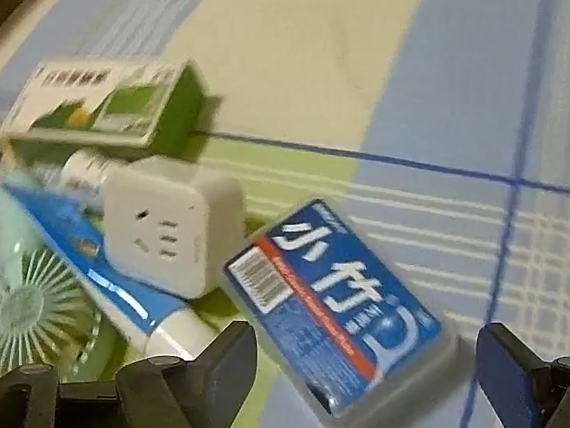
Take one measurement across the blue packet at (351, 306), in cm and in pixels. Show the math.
Real span ≈ 5.3 cm
Edge pixels: (279, 366), (394, 271)
Span in the image = √((394 - 279)² + (366 - 271)²) = 149 px
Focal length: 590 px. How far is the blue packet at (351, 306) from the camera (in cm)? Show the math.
Depth = focal length · real span / span in the image = 590 · 5.3 / 149 = 21.0 cm
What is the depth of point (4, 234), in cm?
24.9
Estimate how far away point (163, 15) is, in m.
0.37
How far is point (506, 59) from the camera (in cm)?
30.2
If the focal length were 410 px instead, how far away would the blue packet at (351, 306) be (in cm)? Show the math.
Depth = focal length · real span / span in the image = 410 · 5.3 / 149 = 14.6 cm
